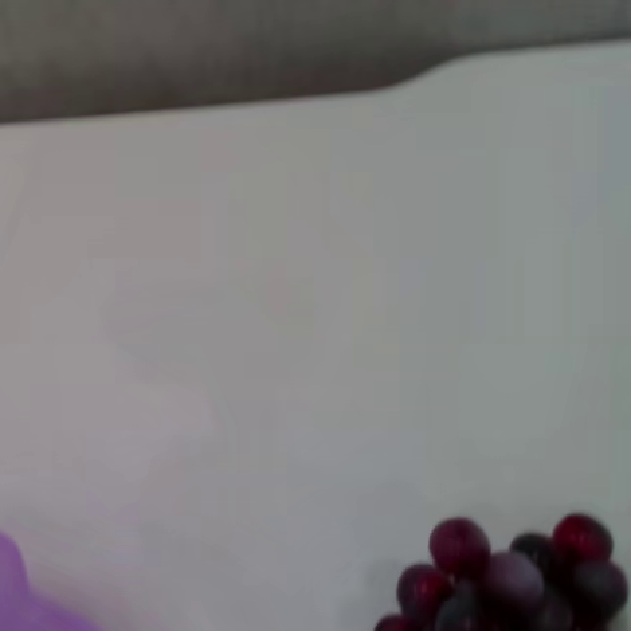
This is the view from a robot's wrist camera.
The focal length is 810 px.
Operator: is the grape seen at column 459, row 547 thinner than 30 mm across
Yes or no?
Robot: yes
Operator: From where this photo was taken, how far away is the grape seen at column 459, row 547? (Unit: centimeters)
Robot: 25.7
